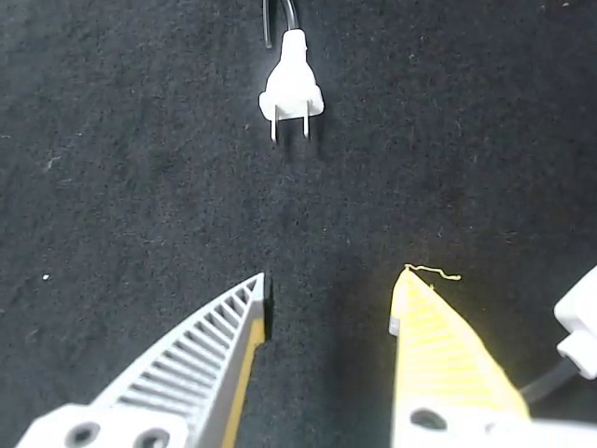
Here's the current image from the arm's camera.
<question>Relative to the point at (451, 371), how far back does the point at (173, 247) sit? Use centimeters. No need to be exact.</question>
<answer>8</answer>
<question>If you measured straight from the point at (240, 159) to the point at (141, 116) with a ruler, what would you get? Use centimeters. No need to be exact.</question>
<answer>5</answer>
<question>From this vantage point, how far off is the point at (240, 159)? Use centimeters. No need to be exact.</question>
<answer>17</answer>
<question>What's the spatial distance between the white two-prong plug seen at (291, 91) and the point at (162, 290)? Use centimeters. No need to be exact.</question>
<answer>9</answer>
